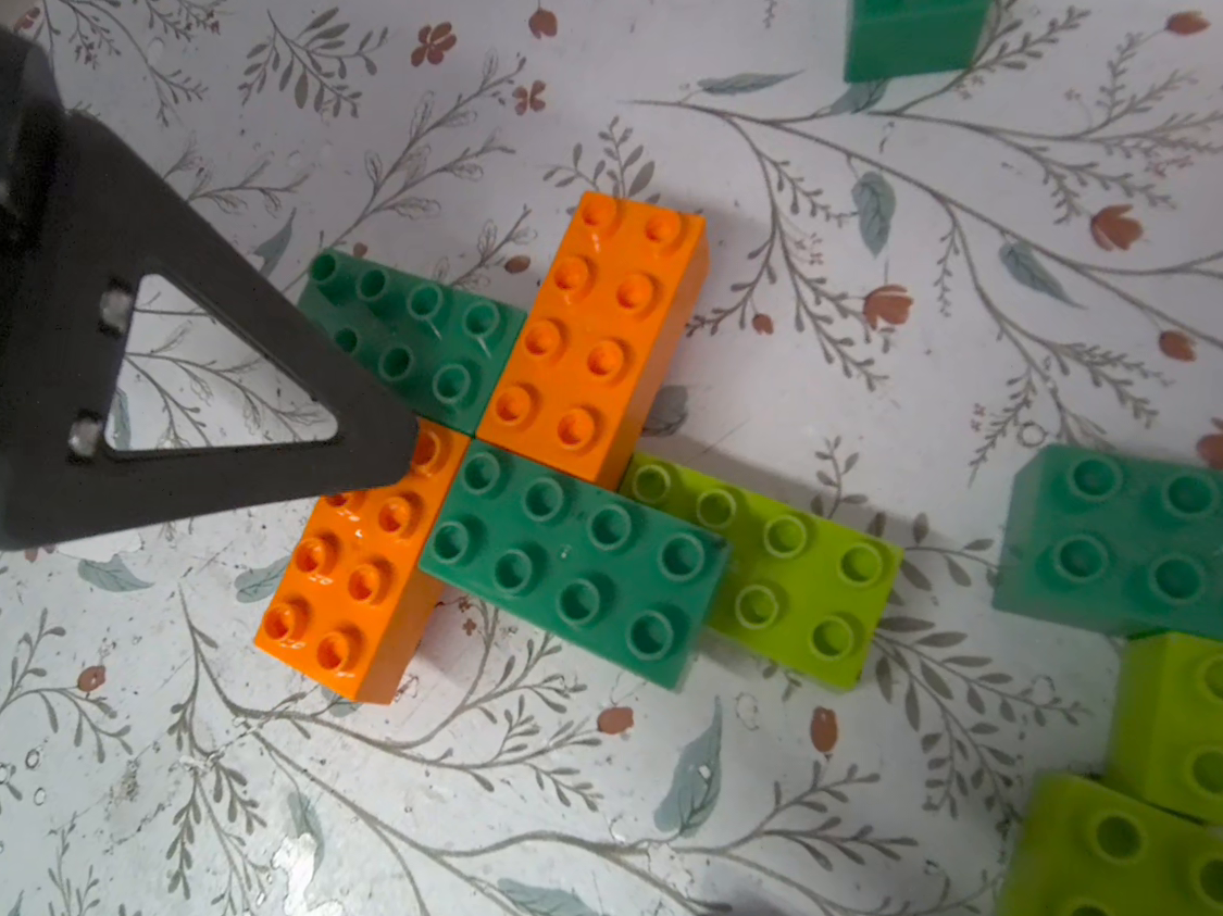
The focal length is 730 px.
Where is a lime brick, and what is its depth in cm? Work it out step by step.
Pixel: (803, 584)
Edges: (720, 633), (771, 499)
Span in pixels = √((771 - 720)² + (633 - 499)²) = 143 px
True span ≈ 3.1 cm
Distance from the camera = focal length × true span / span in pixels = 730 × 3.1 / 143 = 15.8 cm
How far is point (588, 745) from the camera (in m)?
0.19
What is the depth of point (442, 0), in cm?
25.6
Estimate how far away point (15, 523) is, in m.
0.12
